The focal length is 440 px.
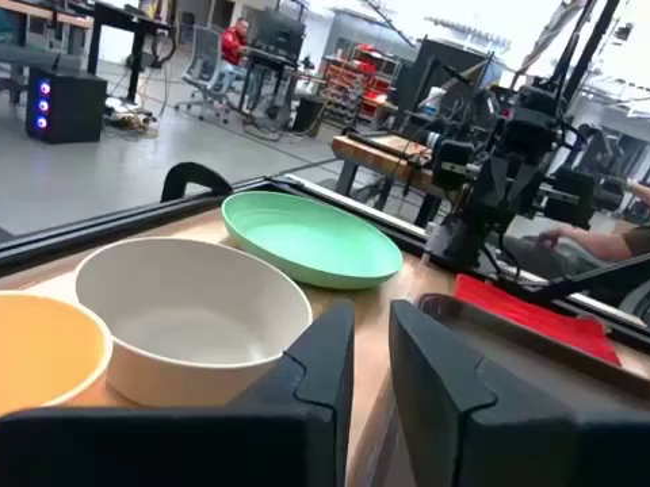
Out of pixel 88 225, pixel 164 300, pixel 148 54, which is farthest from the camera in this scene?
pixel 148 54

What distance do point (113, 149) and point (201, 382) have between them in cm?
394.1

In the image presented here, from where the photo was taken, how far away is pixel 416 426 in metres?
0.081

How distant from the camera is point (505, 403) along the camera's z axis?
0.193 ft

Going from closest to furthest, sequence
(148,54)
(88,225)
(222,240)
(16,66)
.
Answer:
(88,225) → (222,240) → (16,66) → (148,54)

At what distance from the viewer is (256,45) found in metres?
5.194

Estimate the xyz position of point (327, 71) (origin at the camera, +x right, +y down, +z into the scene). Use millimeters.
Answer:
(25, -2109, 5370)

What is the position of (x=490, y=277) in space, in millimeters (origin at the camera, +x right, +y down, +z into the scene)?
(267, 56, 699)

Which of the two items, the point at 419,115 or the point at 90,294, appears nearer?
the point at 90,294

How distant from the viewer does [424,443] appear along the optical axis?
0.252 feet

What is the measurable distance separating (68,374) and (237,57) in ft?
18.427

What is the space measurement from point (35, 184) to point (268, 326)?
115.14 inches

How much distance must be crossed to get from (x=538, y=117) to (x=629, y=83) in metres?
5.221

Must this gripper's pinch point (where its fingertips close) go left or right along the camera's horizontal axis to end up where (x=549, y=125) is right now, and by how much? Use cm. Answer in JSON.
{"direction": "right", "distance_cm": 26.5}

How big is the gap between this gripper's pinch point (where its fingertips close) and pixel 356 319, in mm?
385

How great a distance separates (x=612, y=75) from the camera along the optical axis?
459.6 centimetres

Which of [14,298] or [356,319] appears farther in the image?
[356,319]

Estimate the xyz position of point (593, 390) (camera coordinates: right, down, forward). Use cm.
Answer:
(30.7, 16.8, 48.8)

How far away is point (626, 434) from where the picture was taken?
3.4 centimetres

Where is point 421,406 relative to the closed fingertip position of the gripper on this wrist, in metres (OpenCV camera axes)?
(0.005, 0.009, -0.031)

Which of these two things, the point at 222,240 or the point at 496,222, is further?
the point at 496,222

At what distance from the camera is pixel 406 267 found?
2.233ft

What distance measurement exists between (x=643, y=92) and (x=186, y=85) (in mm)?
5235

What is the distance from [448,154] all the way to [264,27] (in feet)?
17.334

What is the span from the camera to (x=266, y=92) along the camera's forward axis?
5561 mm

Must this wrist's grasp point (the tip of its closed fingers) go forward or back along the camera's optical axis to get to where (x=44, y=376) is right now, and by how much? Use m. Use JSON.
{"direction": "forward", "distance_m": 0.119}

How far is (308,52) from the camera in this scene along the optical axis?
5386mm
